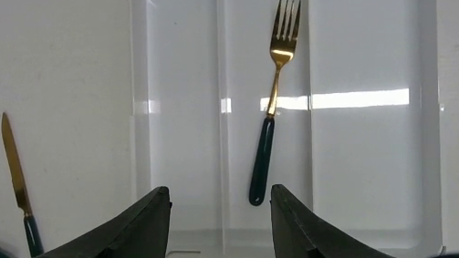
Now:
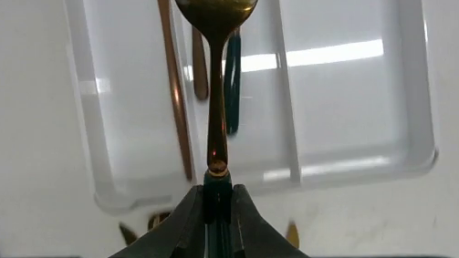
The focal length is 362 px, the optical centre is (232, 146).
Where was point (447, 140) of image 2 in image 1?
out of view
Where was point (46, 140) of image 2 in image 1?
[103, 188]
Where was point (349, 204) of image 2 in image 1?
out of view
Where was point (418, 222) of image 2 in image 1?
out of view
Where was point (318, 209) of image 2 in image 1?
out of view
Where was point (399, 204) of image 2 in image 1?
out of view
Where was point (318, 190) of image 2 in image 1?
out of view
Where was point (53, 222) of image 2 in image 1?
hidden
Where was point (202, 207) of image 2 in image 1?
on the gripper
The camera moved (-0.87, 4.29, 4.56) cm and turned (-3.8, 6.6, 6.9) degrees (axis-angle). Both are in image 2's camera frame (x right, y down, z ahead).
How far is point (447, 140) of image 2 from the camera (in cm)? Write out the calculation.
Match in image 1: out of view, so can't triangulate
Depth by eye: about 30.9 cm
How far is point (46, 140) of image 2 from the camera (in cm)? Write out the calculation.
Match in image 1: (103, 188)
Lens distortion: small
Corrected for the turn = (103, 188) rotated by (3.8, -6.6, -6.9) degrees = (60, 184)
Parallax in y = 184 - 140 = 44 px
Pixels from centre = 184 - 146 = 38 px
Depth = (focal length * move down - pixels from centre * move ahead) / parallax = (362 * 4.29 - 38 * 4.56) / 44 = (1552.98 - 173.28) / 44 = 1379.7 / 44 = 31.4 cm
